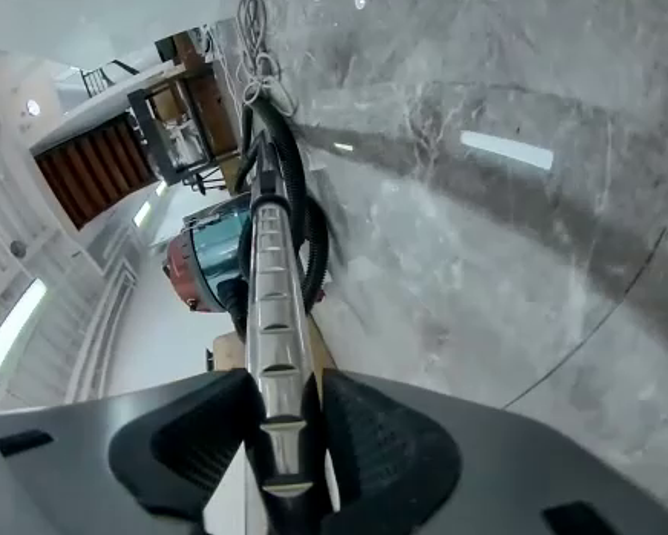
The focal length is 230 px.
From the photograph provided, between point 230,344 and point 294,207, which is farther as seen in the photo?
point 230,344

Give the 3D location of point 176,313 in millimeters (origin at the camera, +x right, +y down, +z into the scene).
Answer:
(-2050, 646, 2581)

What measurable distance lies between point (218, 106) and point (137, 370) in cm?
320.7

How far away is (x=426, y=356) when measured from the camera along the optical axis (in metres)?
0.276

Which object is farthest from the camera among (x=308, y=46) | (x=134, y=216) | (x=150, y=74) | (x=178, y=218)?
(x=178, y=218)

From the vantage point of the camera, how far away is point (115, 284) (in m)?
2.560

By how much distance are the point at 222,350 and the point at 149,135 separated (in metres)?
2.062

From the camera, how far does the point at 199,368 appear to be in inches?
79.12

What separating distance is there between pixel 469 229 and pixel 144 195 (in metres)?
6.746

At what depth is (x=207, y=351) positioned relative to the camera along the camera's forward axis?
212.5cm

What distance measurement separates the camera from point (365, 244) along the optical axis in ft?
1.077

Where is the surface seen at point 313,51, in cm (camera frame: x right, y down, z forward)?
(-1.2, -25.8, 21.3)

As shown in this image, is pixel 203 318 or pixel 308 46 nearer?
pixel 308 46

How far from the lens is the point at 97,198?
7.763 feet

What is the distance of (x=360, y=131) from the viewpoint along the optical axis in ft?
0.725

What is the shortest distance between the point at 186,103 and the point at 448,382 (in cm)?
271.6

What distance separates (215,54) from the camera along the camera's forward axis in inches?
39.54
